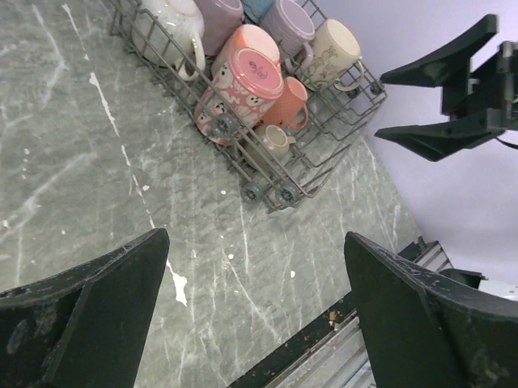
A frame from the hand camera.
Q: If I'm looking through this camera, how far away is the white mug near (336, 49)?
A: Looks like 0.621 m.
